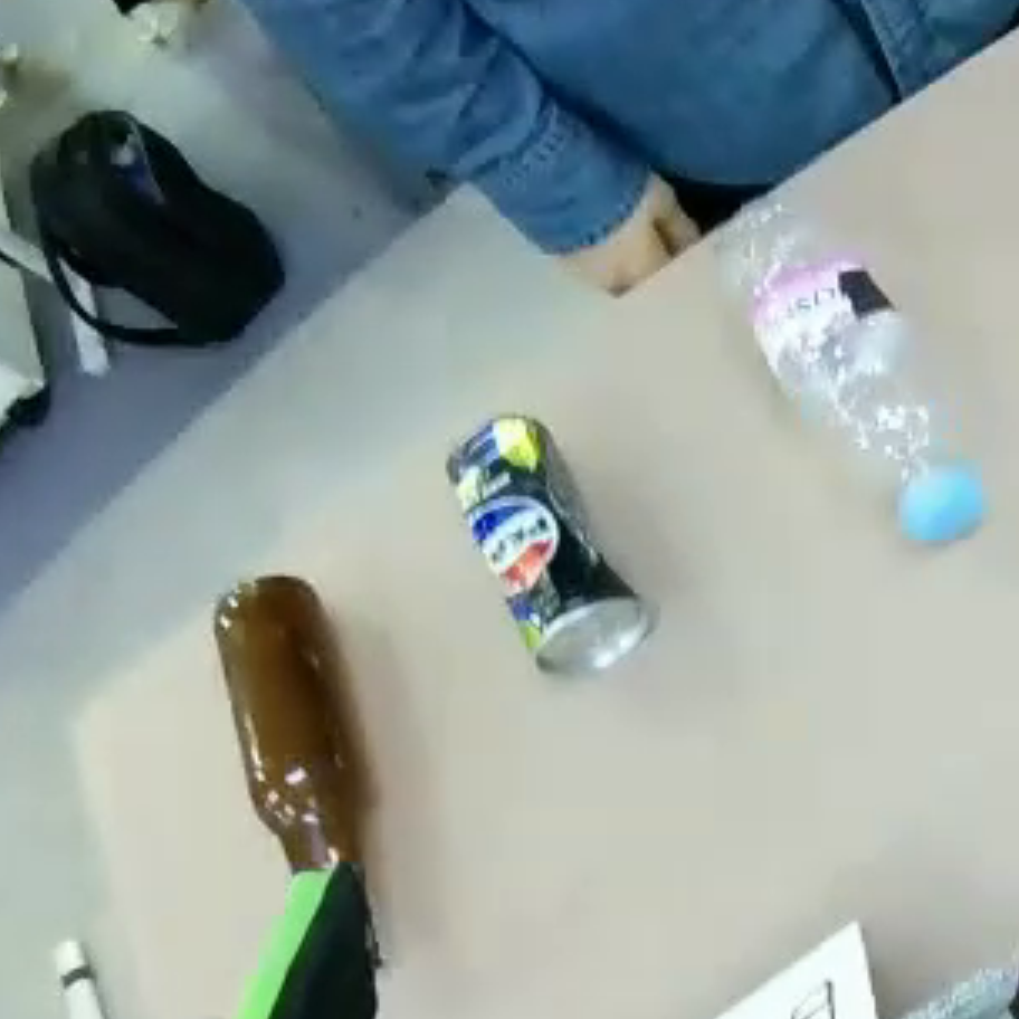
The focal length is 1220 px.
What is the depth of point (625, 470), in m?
0.479
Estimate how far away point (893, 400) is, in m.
0.446
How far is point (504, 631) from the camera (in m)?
0.474
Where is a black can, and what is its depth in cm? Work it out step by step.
Location: (548, 544)
Opposite edges: (476, 430), (610, 666)
Size in pixels = √((610 - 476)² + (666 - 430)²) = 271 px
Actual size ≈ 10.3 cm
Distance = focal length × actual size / size in pixels = 1220 × 10.3 / 271 = 46.4 cm
